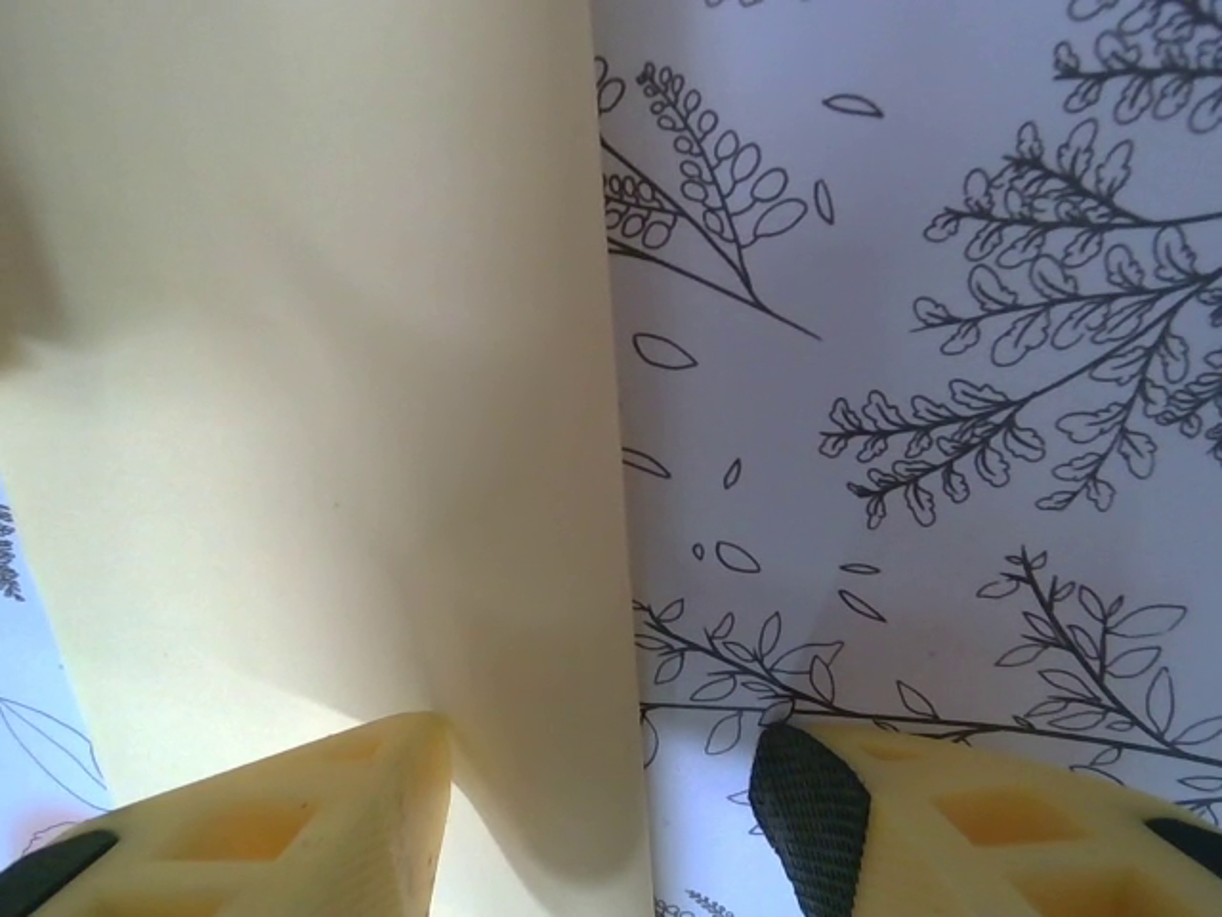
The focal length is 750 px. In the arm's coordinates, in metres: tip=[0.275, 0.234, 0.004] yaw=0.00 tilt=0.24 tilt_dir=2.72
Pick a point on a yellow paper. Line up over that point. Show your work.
Yellow paper: pixel (312, 438)
Spot straight below the gripper: (626, 742)
Error right in the image ≈ -0.037 m
Error up in the image ≈ 0.039 m
Image right, in the arm's axes = (cos(yaw), sin(yaw)) = (cos(0.00), sin(0.00)) = (1.000, 0.000)
Image up, in the arm's axes = (-sin(yaw), cos(yaw)) = (0.000, 1.000)
Move = error right * image right + error up * image up = -0.037 * (1.000, 0.000) + 0.039 * (0.000, 1.000) = (-0.037, 0.039) m
New position = tip + move = (0.275, 0.234) + (-0.037, 0.039) = (0.238, 0.273) m
Length of the move = sqrt((-0.037)^2 + 0.039^2) = 0.054 m
Lined up to begin with (within 0.02 m)? 0.054 >= 0.02, so no
